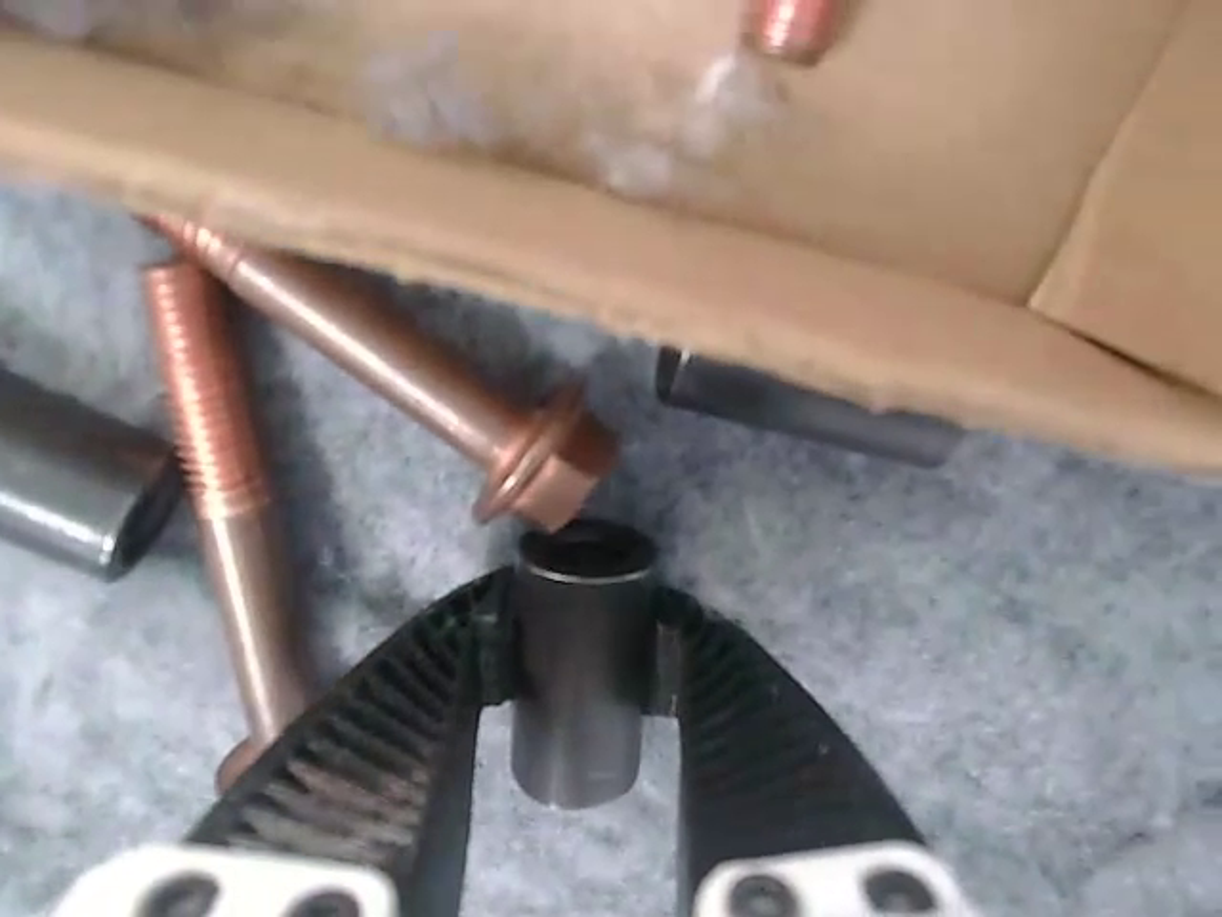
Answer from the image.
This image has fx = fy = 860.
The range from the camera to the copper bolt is 0.092 m.
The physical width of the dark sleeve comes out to 0.018 m.
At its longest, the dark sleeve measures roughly 0.039 m.
